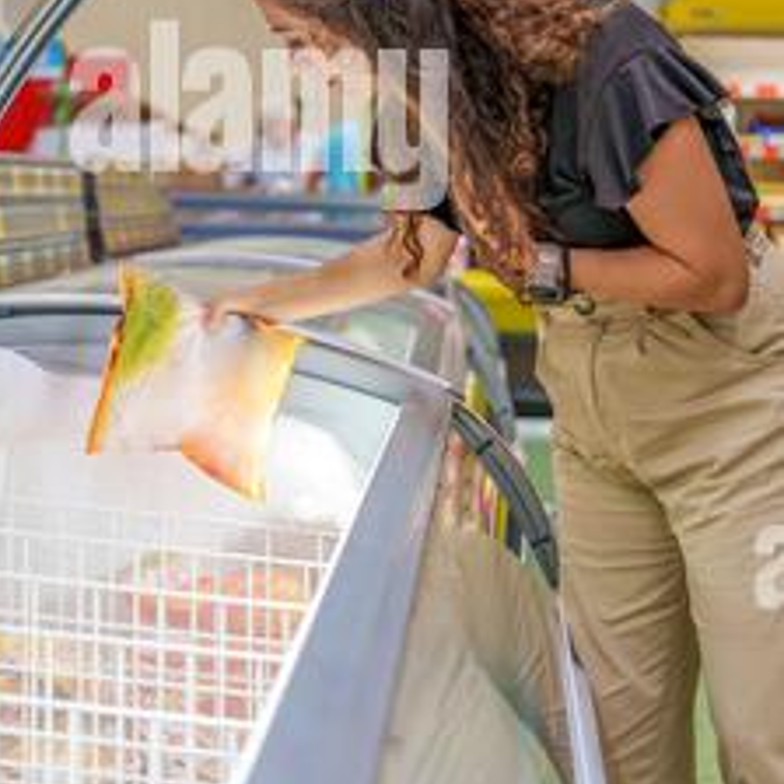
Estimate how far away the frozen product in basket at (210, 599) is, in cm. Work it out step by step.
Endpoints: (124, 585), (310, 606)
True size ≈ 19.5 cm
Size in the image = √((310 − 124)² + (606 − 585)²) = 187 px
Focal length ≈ 1610 px
Distance = focal length × true size ÷ size in the image = 1610 × 19.5 ÷ 187 = 167.9 cm
